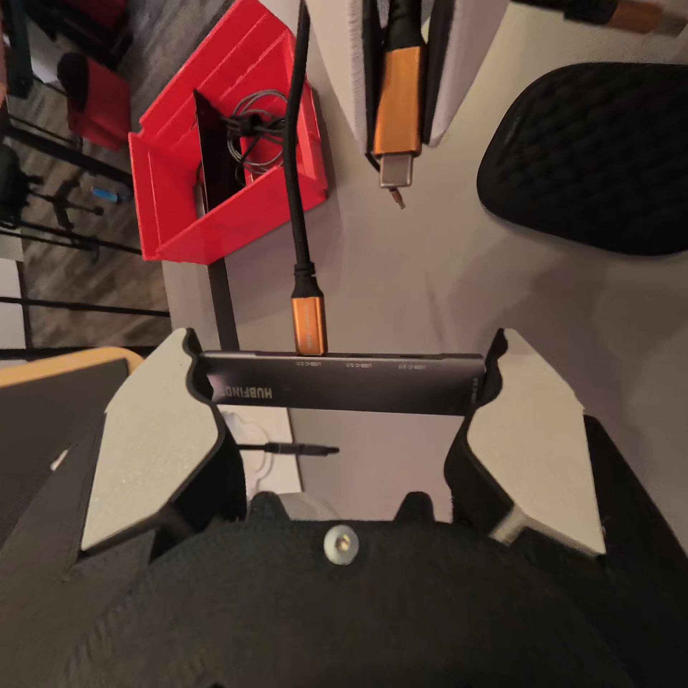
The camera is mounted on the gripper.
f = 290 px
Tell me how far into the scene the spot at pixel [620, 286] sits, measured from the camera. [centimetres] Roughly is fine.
Somewhere near 24cm.
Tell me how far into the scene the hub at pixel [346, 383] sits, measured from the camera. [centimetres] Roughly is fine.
Somewhere near 10cm.
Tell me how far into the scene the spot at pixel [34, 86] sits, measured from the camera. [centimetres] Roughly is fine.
Somewhere near 326cm.
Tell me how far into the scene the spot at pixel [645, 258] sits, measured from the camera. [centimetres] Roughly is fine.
Somewhere near 23cm.
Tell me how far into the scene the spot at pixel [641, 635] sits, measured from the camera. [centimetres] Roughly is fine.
Somewhere near 4cm.
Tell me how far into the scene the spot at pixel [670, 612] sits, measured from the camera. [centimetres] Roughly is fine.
Somewhere near 4cm.
